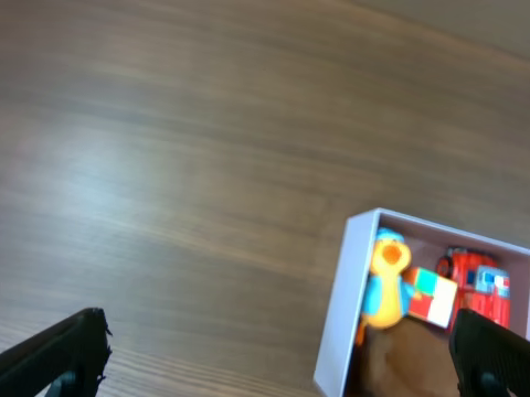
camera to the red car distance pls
~40.1 cm
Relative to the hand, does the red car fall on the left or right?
right
